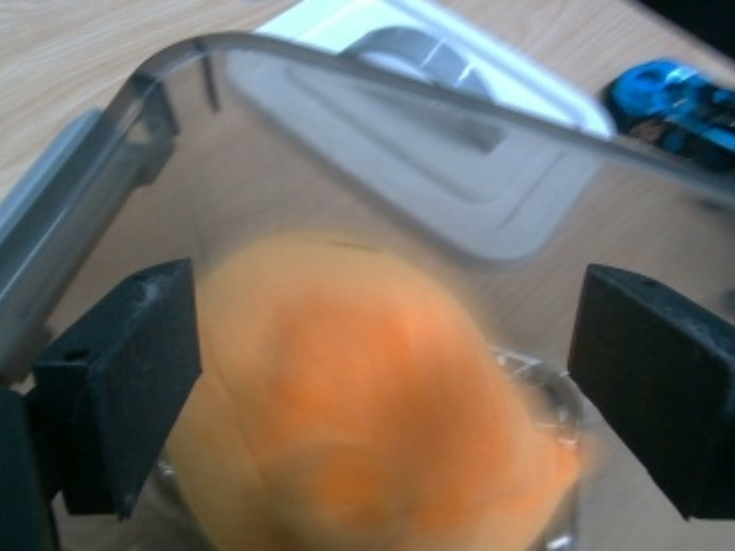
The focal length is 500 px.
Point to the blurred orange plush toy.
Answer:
(370, 402)

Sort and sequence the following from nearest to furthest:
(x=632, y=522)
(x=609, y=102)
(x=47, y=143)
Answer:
(x=632, y=522) < (x=47, y=143) < (x=609, y=102)

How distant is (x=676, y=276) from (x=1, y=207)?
390 millimetres

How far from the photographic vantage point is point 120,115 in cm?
14.3

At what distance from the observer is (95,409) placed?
65mm

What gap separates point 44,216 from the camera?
12.5cm

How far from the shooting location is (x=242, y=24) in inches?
14.05

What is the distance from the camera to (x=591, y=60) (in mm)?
393

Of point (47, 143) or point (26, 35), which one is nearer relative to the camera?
point (47, 143)

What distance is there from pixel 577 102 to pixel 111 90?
0.31 metres

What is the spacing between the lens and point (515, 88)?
364mm

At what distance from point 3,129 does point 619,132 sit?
1.316 ft

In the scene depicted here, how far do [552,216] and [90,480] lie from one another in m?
0.30

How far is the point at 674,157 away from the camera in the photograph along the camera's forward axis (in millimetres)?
355

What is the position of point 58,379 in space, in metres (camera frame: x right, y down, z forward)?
(-0.041, 0.014, 0.063)

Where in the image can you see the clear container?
[152,104]

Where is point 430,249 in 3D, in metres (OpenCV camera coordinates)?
(0.036, -0.015, 0.290)

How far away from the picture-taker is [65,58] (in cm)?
31.8

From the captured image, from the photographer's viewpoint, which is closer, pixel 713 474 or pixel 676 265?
pixel 713 474
